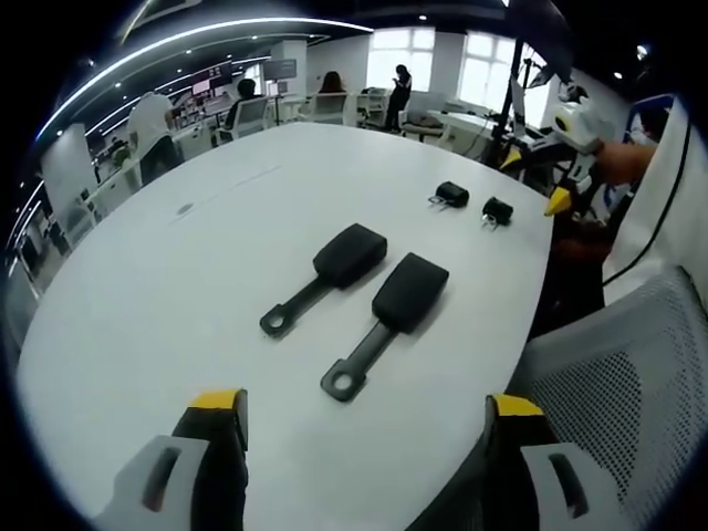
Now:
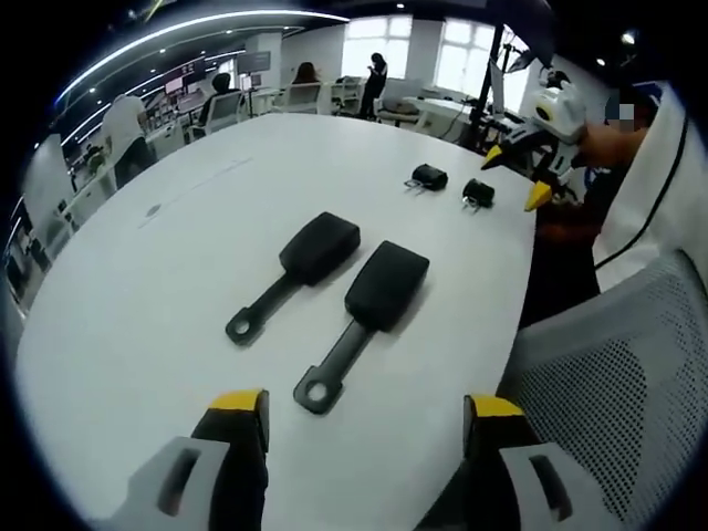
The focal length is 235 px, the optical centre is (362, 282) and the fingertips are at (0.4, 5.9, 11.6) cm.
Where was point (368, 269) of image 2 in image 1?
[394, 278]
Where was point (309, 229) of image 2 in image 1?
[341, 238]
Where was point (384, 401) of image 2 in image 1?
[402, 393]
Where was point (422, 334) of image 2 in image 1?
[441, 338]
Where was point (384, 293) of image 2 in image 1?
[407, 301]
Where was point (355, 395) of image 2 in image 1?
[377, 387]
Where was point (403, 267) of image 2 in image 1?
[425, 278]
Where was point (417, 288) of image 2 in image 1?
[437, 296]
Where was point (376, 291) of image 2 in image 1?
[400, 299]
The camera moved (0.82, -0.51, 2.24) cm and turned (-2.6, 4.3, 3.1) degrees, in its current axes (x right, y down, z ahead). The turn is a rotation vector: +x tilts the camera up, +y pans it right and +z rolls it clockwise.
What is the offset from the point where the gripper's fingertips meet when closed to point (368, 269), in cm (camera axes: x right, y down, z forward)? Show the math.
In image 1: (394, 278)
Lens distortion: small
Without the rotation = (394, 278) rotated by (2.6, -4.3, -3.1) degrees = (376, 266)
Parallax in x = 376 - 368 = 8 px, too small to triangulate
Depth by eye: about 19.6 cm
Right of the camera = (x - centre x) * depth / focal length = (368 - 362) * 19.6 / 235 = 0.5 cm
Down from the camera = (y - centre y) * depth / focal length = (269 - 282) * 19.6 / 235 = -1.1 cm
From the fingertips = (right, down, depth) - fingertips = (0.5, -1.1, 19.6) - (0.4, 5.9, 11.6) = (0.1, -7.0, 8.0) cm
Between the fingers? no
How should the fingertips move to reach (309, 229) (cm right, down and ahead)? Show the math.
In image 1: (341, 238)
Lens distortion: too large to triangulate
Depth by eye: about 21.8 cm
Right of the camera: about -5.1 cm
Down from the camera: about -5.1 cm
From the fingertips = (right, down, depth) - fingertips = (-5.1, -5.1, 21.8) - (0.4, 5.9, 11.6) = (-5.5, -11.0, 10.2) cm
Between the fingers? no
